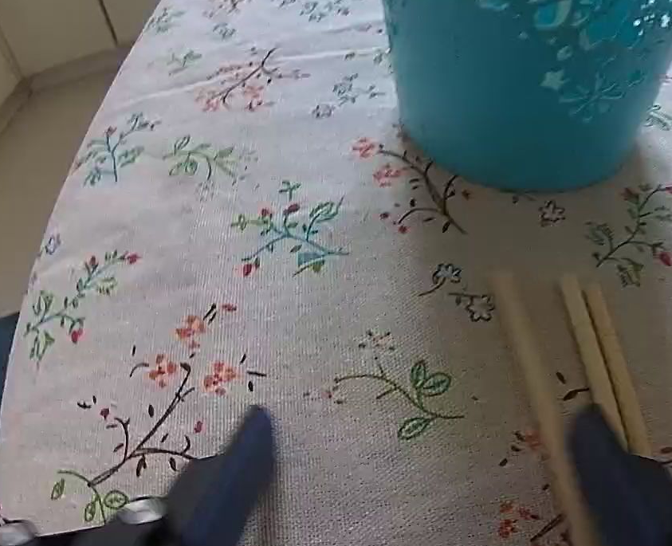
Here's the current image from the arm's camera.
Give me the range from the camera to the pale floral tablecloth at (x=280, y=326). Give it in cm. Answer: 14.4 cm
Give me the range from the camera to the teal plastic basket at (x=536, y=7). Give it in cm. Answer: 10.1 cm
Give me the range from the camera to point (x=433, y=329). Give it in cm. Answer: 13.6 cm
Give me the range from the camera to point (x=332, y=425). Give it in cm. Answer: 12.4 cm
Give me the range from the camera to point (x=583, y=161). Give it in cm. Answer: 14.7 cm
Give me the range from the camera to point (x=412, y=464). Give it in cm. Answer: 11.5 cm
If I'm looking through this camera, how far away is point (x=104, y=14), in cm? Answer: 103.8 cm
